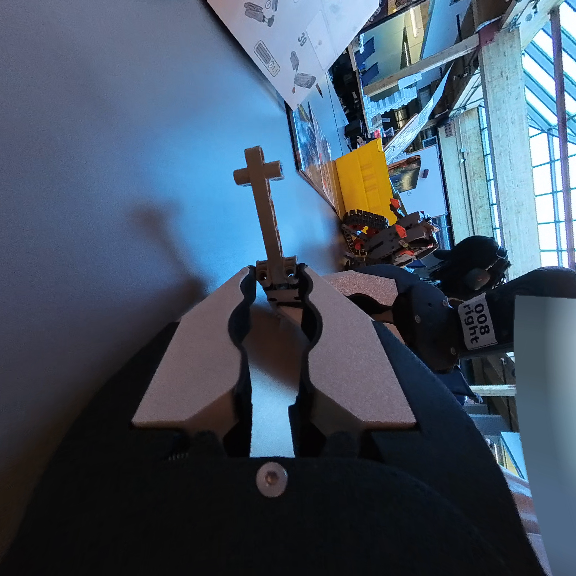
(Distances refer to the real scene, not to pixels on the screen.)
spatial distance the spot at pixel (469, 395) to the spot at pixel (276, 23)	1494 mm
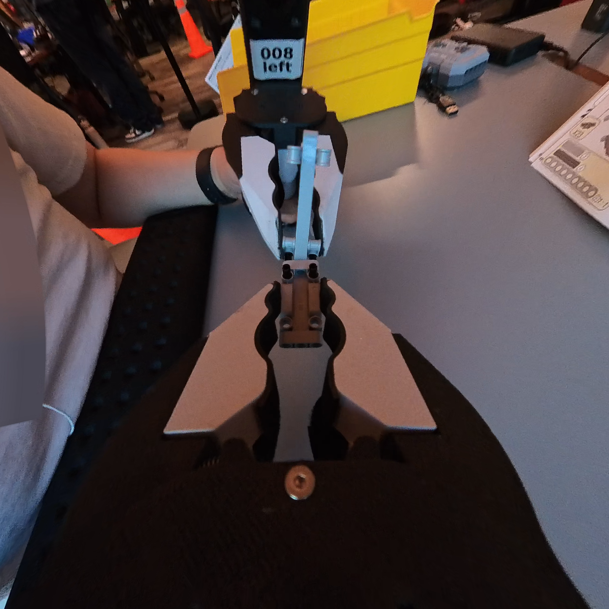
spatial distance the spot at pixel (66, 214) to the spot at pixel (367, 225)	300 mm
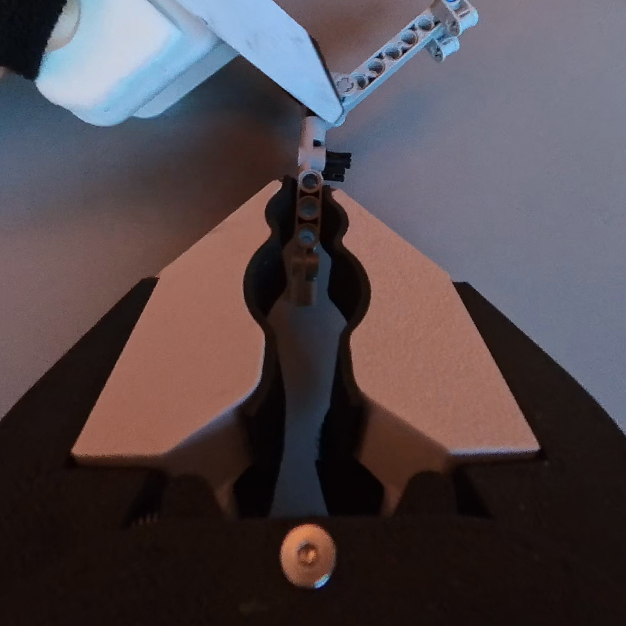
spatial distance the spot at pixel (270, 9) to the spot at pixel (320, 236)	63 mm
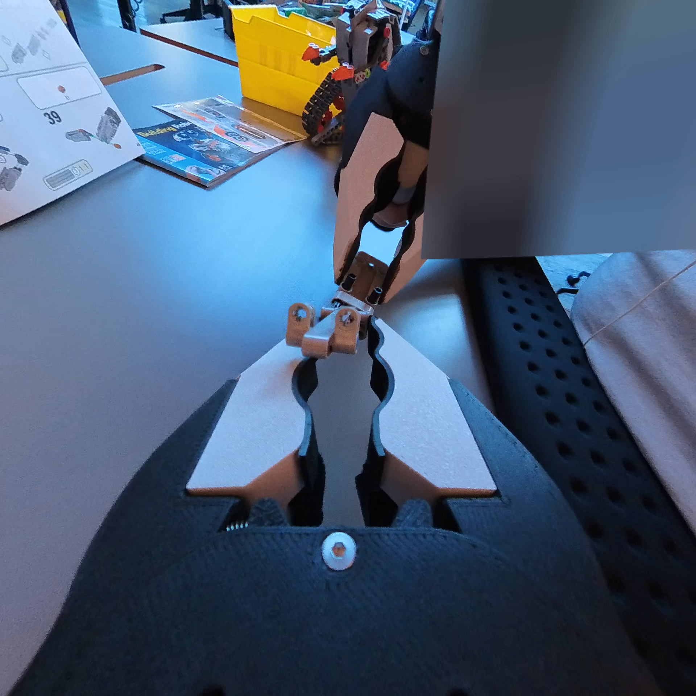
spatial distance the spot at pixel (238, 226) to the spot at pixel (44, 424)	210 mm
